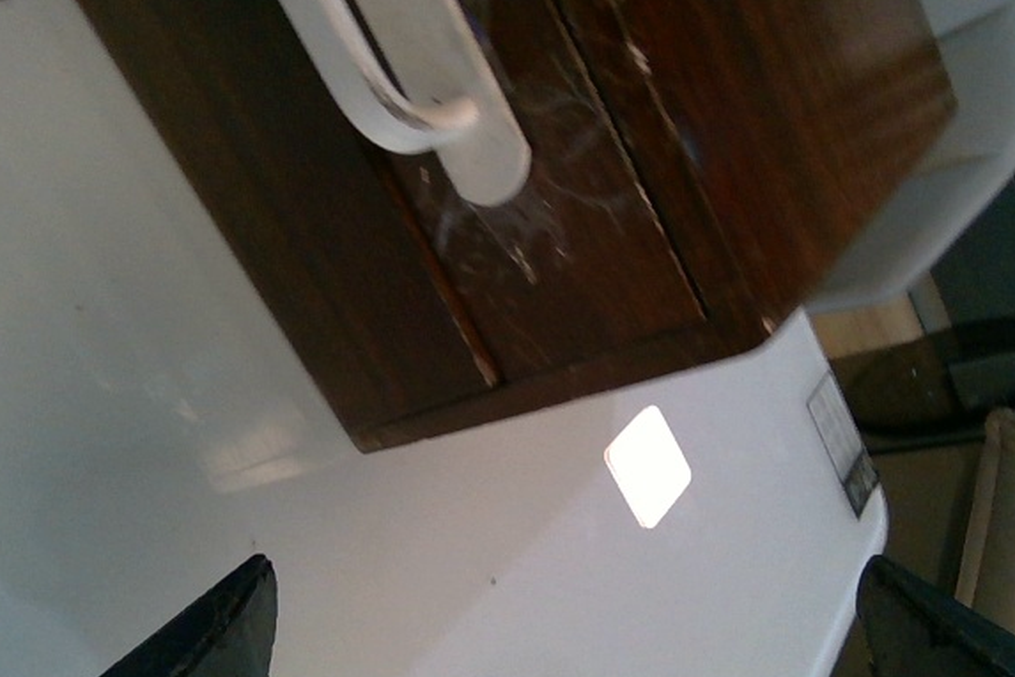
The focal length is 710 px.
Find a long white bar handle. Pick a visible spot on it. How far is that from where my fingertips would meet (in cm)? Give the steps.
Where the fingertips would meet: pixel (560, 579), depth ≈ 10.0 cm
Long white bar handle: pixel (456, 112), depth ≈ 17.8 cm
Ahead = object depth - fingertip depth = 17.8 - 10.0 = 7.8 cm
Right of the fingertips ≈ -2.0 cm
Down from the fingertips ≈ -10.1 cm
Total distance = √(ahead² + right² + down²) = √(7.8² + (-2.0)² + (-10.1)²) = 12.9 cm
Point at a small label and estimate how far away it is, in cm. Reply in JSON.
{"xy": [833, 420], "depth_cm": 68.7}
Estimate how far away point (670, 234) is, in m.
0.173
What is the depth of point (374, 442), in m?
0.321
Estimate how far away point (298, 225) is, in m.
0.262
